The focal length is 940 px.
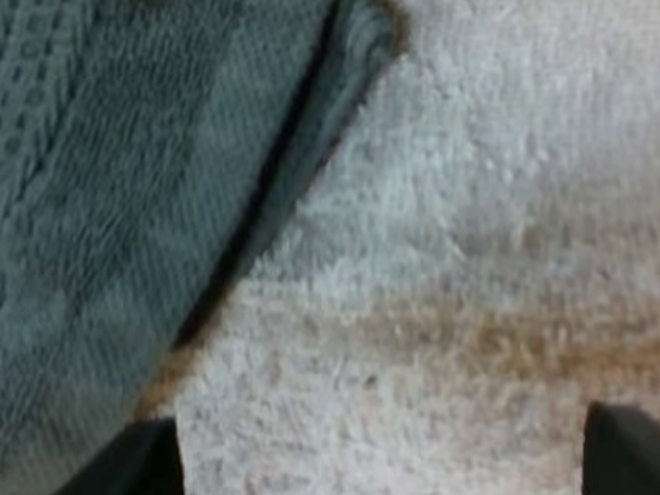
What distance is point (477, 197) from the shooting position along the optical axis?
175 mm

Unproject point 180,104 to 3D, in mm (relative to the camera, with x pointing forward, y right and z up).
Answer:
(182, -28, 27)

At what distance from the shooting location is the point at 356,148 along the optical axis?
0.602 ft

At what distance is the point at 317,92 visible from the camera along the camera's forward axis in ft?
0.594

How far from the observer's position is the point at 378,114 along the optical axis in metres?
0.182

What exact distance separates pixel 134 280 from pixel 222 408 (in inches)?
1.33

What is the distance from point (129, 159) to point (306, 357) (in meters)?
0.052

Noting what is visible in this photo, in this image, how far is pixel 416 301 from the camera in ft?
0.591

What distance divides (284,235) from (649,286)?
7.0cm

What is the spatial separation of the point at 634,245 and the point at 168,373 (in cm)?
9.7

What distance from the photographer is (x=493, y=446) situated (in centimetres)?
17.6

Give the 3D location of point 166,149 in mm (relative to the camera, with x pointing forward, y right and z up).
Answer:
(182, -31, 19)

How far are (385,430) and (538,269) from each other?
43 mm

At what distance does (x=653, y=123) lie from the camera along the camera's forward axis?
0.165 m

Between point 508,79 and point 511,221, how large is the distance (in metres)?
0.026

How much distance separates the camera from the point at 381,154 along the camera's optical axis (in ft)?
0.596

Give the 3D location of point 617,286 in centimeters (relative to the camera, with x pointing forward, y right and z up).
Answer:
(16.7, 5.1, -0.7)

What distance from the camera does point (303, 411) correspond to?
0.189 metres
